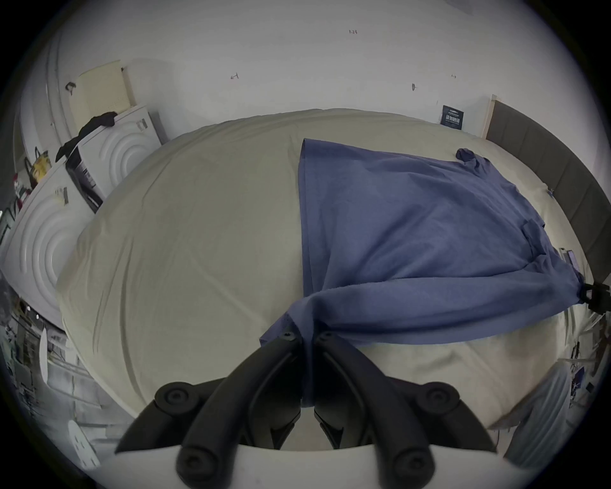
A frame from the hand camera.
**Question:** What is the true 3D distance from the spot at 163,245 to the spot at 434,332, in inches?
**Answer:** 14.7

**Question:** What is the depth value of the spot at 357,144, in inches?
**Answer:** 15.1

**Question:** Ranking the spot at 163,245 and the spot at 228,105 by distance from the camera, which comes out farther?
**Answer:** spot at 228,105

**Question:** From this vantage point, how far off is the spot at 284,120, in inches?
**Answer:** 23.2

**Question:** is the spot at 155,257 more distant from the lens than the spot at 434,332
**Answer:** yes

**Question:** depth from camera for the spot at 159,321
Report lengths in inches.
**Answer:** 6.2

